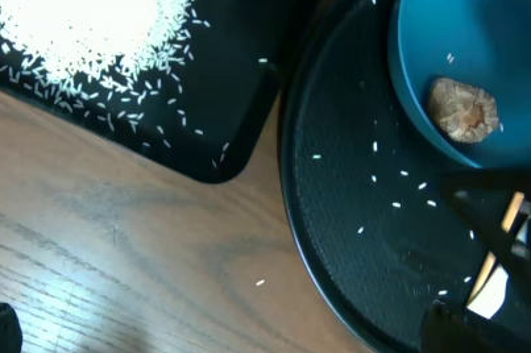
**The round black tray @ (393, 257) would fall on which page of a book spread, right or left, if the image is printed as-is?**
Right.

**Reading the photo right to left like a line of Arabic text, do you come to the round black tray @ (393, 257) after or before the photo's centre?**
Before.

